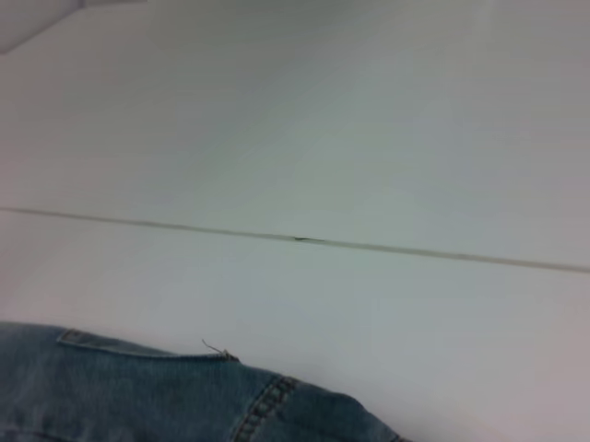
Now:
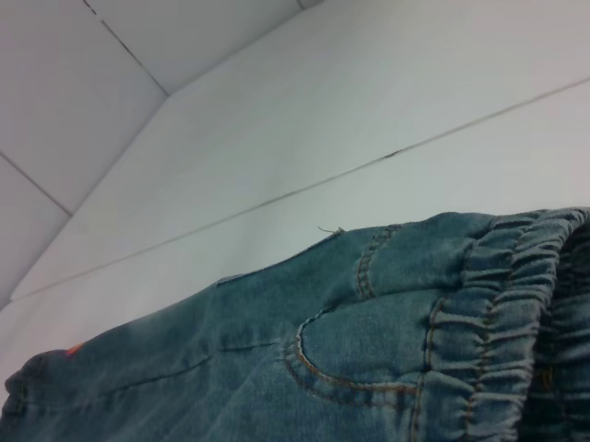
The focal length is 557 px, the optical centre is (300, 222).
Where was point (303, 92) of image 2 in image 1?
[232, 96]
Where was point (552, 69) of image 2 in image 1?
[486, 227]
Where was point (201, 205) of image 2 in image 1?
[74, 181]
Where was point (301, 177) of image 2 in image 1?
[200, 210]
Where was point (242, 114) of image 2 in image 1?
[158, 84]
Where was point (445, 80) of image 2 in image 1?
[381, 175]
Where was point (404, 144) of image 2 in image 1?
[319, 232]
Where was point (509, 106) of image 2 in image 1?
[434, 248]
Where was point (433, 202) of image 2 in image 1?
[330, 328]
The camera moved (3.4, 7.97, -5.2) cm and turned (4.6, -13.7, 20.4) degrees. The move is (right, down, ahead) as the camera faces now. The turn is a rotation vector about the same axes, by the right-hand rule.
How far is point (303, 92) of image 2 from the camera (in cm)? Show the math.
Match in image 1: (232, 96)
Lens distortion: small
Corrected for the turn = (232, 96) rotated by (-4.6, 13.7, -20.4) degrees = (332, 150)
Parallax in y = 150 - 92 = 58 px
Pixels from centre = 150 - 222 = -72 px
Depth = (focal length * move down - pixels from centre * move ahead) / parallax = (557 * 7.97 - (-72) * (-5.2)) / 58 = (4439.29 - 374.4) / 58 = 4064.89 / 58 = 70.1 cm
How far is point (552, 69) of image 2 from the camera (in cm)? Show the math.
Match in image 1: (486, 227)
Lens distortion: small
Corrected for the turn = (486, 227) rotated by (-4.6, 13.7, -20.4) degrees = (644, 176)
Parallax in y = 176 - 69 = 107 px
Pixels from centre = 176 - 222 = -46 px
Depth = (focal length * move down - pixels from centre * move ahead) / parallax = (557 * 7.97 - (-46) * (-5.2)) / 107 = (4439.29 - 239.2) / 107 = 4200.09 / 107 = 39.3 cm
